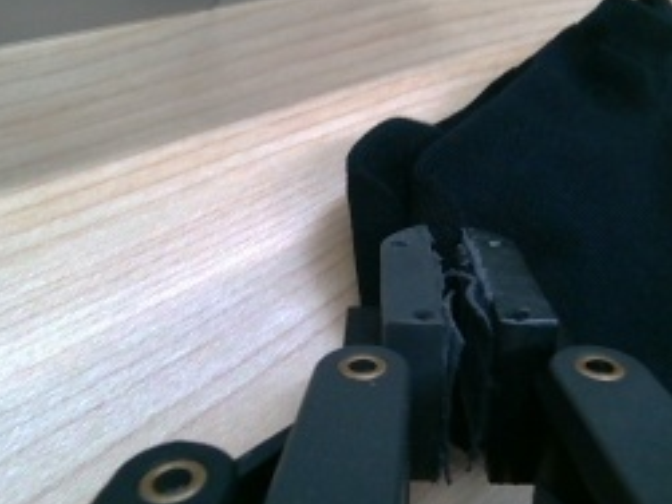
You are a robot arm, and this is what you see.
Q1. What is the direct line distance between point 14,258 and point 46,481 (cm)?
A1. around 4.2 cm

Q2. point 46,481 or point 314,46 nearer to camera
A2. point 46,481

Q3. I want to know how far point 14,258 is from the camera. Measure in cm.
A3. around 11.4 cm

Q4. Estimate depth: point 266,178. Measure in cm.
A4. around 13.7 cm

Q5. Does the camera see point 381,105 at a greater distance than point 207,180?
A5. yes

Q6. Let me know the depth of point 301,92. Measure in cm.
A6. around 15.3 cm

